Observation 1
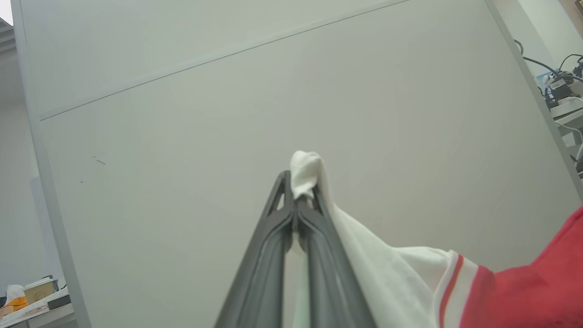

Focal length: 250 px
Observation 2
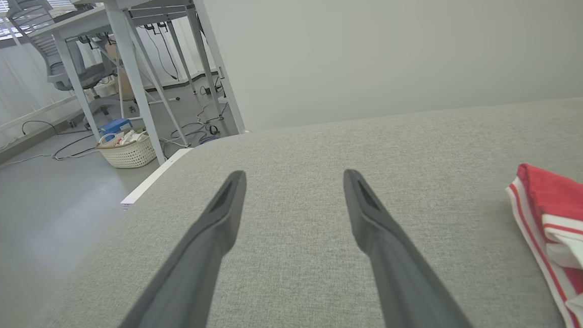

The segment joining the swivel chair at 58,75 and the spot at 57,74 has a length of 22 mm.
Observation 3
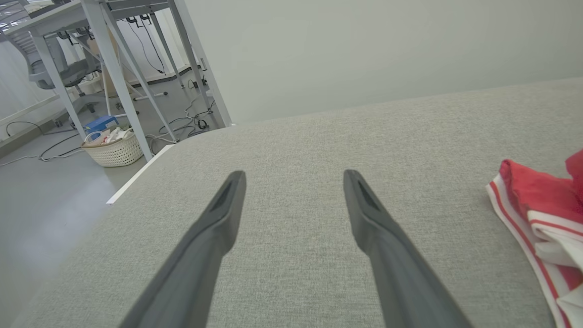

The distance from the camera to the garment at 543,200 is 176 mm.
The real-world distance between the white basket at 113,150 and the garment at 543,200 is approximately 1664 mm.
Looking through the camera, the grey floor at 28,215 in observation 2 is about 1411 mm away.
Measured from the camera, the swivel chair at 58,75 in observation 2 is 2160 mm away.
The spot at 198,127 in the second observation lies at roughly 1778 mm from the camera.
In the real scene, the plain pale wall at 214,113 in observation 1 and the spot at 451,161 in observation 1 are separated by 541 mm, point to point.
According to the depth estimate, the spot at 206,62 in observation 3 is 707 mm from the camera.
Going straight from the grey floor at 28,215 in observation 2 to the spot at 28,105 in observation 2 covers 2020 mm.
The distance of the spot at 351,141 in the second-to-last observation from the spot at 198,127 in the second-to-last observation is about 1602 mm.
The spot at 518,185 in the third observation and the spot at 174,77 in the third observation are 3200 mm apart.
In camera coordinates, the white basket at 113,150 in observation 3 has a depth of 1340 mm.
